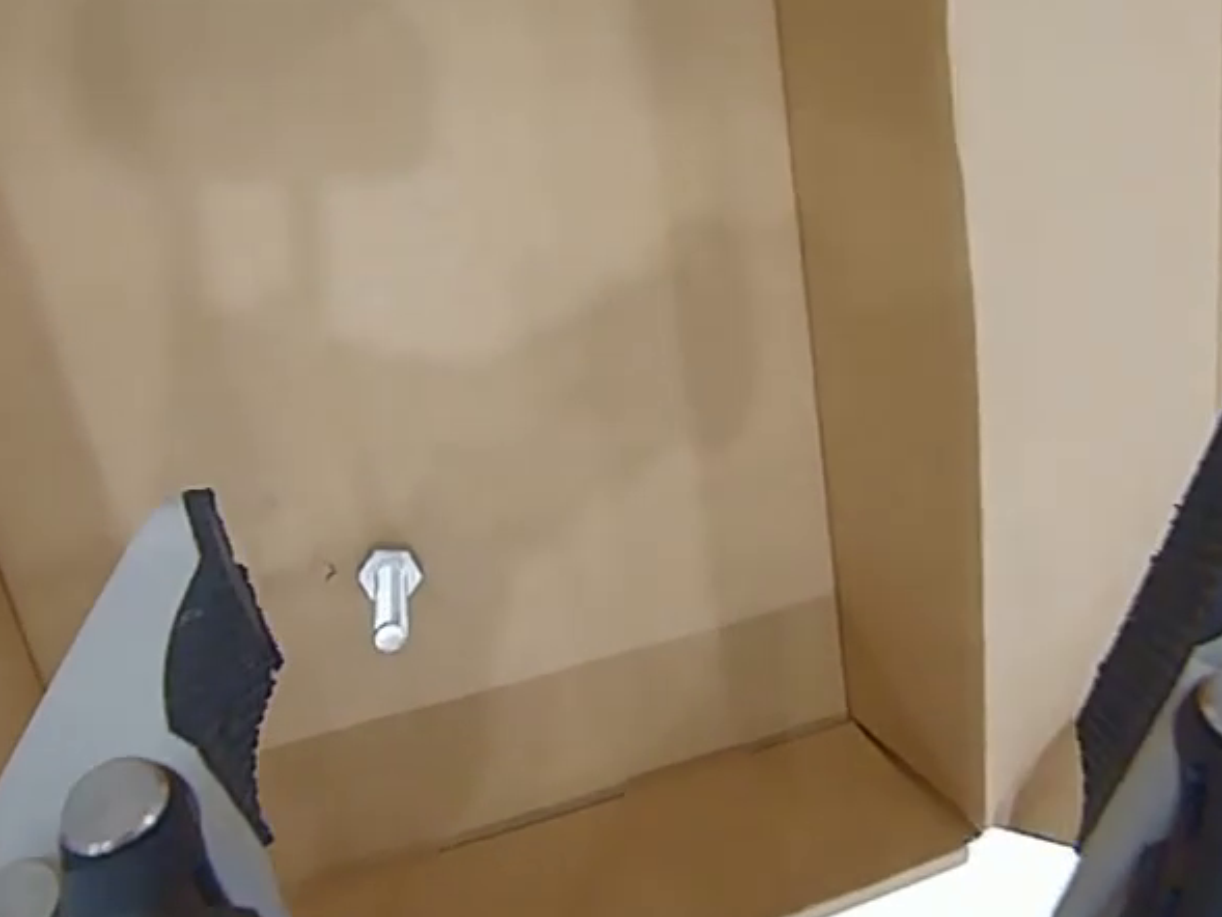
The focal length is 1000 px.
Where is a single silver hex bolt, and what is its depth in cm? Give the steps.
Location: (384, 596)
Endpoints: (391, 548), (391, 652)
Apparent size = 652 - 548 = 104 px
Physical size ≈ 2.7 cm
Distance = focal length × physical size / apparent size = 1000 × 2.7 / 104 = 26.0 cm
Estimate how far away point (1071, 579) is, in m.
0.270
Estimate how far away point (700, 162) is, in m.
0.251
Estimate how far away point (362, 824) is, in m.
0.267
